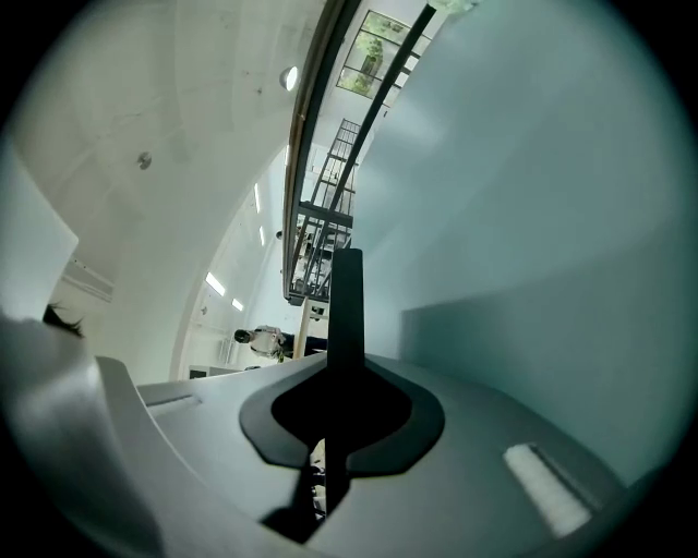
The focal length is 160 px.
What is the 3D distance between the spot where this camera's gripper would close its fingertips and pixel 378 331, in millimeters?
69

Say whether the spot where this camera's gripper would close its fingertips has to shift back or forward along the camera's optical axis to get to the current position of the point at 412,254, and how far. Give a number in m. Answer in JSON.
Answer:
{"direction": "forward", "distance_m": 0.033}

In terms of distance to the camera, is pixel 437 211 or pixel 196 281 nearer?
pixel 437 211

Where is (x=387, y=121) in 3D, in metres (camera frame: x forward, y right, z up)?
(0.294, 0.089, 0.346)

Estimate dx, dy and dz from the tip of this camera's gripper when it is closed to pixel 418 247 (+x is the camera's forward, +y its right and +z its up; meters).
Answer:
(0.026, 0.066, 0.073)

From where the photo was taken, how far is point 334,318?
0.083 m

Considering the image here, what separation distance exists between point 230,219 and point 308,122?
231.6cm

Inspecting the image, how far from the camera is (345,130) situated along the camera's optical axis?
13.078 ft

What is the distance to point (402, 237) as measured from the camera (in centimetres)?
16.0

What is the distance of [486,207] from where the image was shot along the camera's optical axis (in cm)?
7.4

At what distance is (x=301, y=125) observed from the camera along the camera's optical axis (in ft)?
1.347

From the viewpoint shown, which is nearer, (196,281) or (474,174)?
(474,174)

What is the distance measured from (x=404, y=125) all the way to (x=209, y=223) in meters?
2.653

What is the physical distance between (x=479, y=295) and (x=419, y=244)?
71 millimetres

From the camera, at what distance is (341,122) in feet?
13.708

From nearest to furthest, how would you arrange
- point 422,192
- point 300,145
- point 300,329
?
1. point 422,192
2. point 300,145
3. point 300,329

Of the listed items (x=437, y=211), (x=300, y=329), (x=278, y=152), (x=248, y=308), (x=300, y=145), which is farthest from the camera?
(x=248, y=308)

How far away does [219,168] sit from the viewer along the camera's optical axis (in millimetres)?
2064

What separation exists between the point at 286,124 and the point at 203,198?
3050mm

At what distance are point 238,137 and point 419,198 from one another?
4.144 meters

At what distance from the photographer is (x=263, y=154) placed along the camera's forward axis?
2.652 m

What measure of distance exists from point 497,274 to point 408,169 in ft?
0.546

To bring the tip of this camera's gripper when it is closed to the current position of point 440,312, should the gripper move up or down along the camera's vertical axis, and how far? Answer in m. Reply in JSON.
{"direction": "up", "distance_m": 0.026}

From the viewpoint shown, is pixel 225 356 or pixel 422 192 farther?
pixel 225 356

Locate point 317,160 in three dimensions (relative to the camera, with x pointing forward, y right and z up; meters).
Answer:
(3.943, -0.857, 3.032)

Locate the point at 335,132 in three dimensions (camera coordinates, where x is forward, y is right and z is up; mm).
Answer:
(3983, -412, 4124)

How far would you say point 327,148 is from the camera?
3.668 metres
